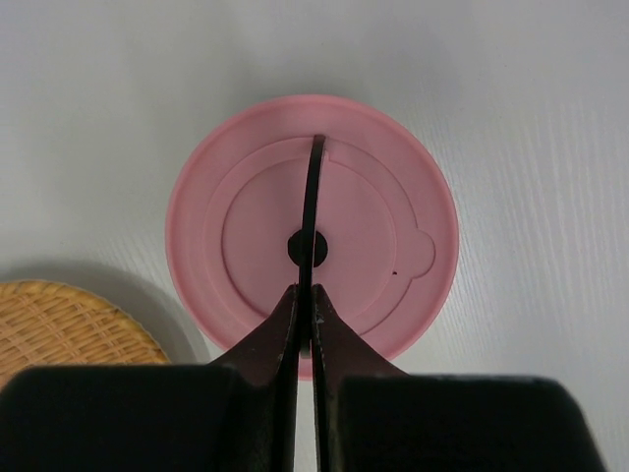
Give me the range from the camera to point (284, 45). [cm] I'd estimate 20.8 cm.
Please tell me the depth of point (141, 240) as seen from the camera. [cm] Roughly 23.4 cm.
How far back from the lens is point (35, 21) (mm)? I'd estimate 209 mm.
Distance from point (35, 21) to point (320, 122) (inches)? Roughly 7.1 in.
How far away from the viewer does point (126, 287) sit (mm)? That's 241 mm.
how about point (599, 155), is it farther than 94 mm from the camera yes
